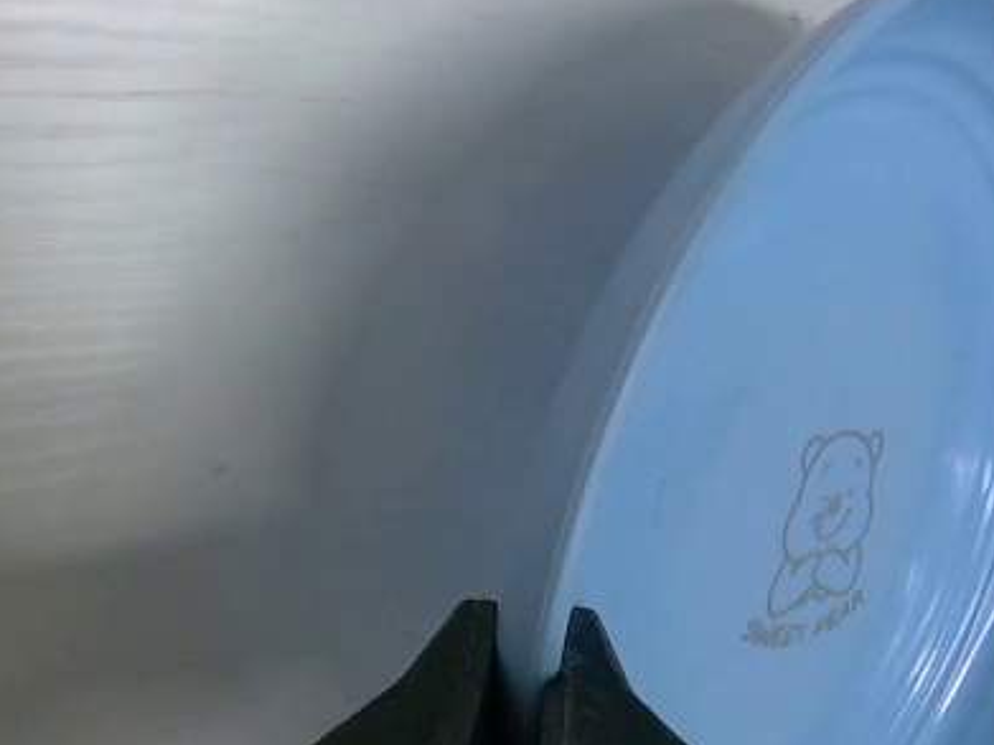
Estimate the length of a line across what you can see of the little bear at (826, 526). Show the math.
Real span: about 3.5 cm
Edges: (811, 598), (847, 434)
Span in the image = sqrt((847 - 811)^2 + (598 - 434)^2) = 168 px
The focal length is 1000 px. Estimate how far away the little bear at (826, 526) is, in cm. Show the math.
Distance from the camera = focal length * real span / span in the image = 1000 * 3.5 / 168 = 20.8 cm
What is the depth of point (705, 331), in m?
0.152
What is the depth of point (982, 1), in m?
0.151
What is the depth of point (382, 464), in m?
0.175
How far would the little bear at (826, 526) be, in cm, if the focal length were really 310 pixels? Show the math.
Distance from the camera = focal length * real span / span in the image = 310 * 3.5 / 168 = 6.5 cm
